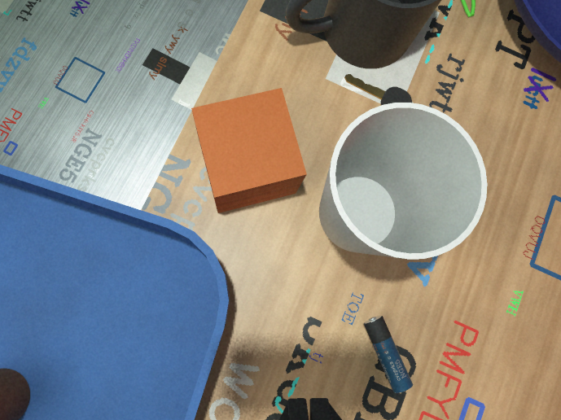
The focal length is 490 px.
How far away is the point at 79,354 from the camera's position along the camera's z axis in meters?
0.326

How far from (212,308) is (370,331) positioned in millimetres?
110

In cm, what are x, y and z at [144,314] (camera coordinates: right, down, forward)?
(-9.2, 7.1, 33.4)

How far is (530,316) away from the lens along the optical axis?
36.1cm

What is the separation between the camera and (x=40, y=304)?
0.330 meters

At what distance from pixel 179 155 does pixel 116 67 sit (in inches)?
3.29

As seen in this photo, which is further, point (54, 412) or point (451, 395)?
point (451, 395)

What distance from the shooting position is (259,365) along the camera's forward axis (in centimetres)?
33.8

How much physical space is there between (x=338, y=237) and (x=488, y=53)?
211 mm

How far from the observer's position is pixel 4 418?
0.936ft

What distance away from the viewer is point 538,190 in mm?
379

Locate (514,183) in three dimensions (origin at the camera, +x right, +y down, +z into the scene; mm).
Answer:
(179, -20, 378)

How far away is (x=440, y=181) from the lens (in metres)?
0.297

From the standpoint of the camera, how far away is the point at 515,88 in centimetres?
39.2

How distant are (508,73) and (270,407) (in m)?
0.312

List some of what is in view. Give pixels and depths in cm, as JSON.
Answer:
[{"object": "mug", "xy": [367, 19], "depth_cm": 32.3}, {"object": "cube", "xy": [249, 149], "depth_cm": 30.3}, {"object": "cup", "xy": [403, 184], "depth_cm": 33.9}, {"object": "battery", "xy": [388, 354], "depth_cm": 33.3}, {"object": "key", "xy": [379, 93], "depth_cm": 37.8}]

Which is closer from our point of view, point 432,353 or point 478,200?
point 478,200
